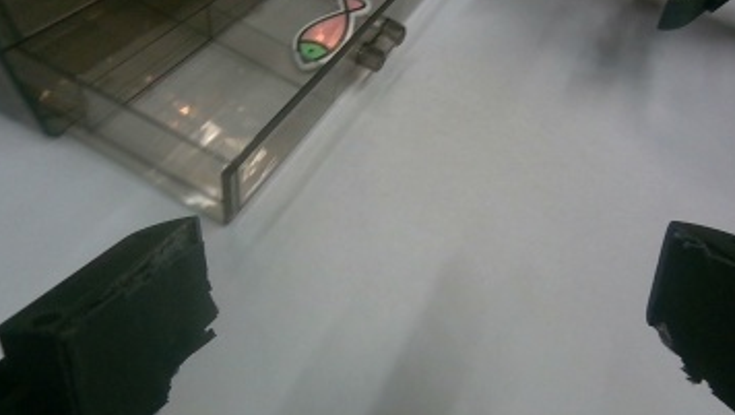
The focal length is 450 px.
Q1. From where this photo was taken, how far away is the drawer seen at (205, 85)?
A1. 20.2 cm

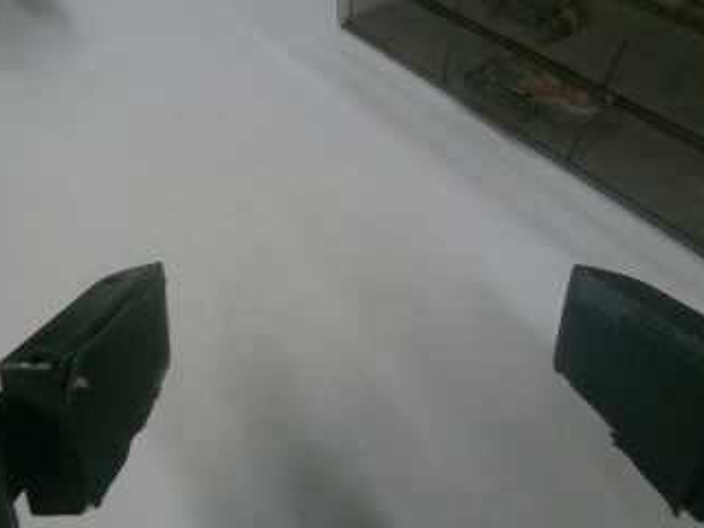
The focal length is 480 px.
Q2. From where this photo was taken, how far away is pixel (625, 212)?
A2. 19.1 cm

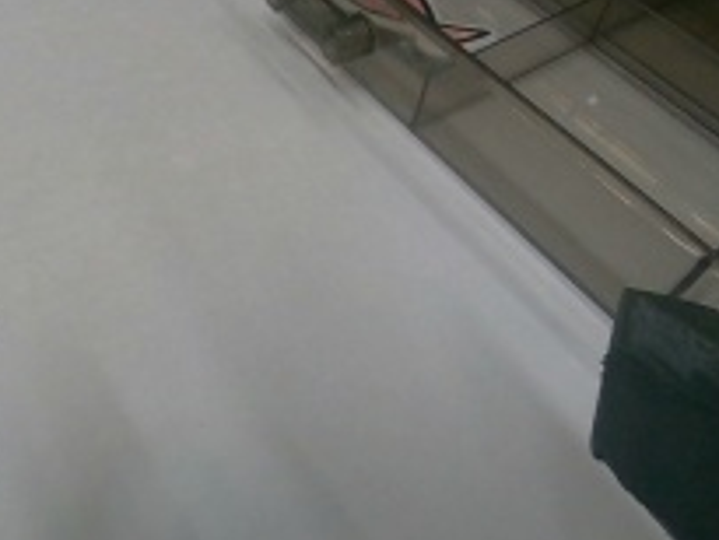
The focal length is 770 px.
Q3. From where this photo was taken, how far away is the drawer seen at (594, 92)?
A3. 22.2 cm

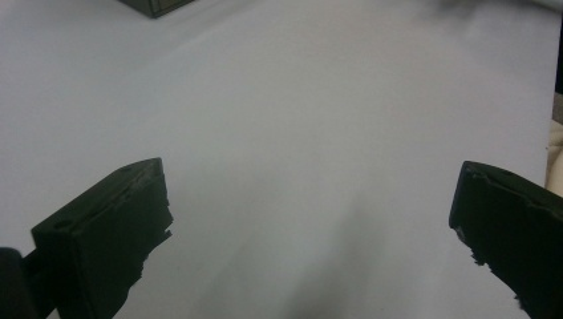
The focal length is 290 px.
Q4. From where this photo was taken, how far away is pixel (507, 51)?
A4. 27.8 cm

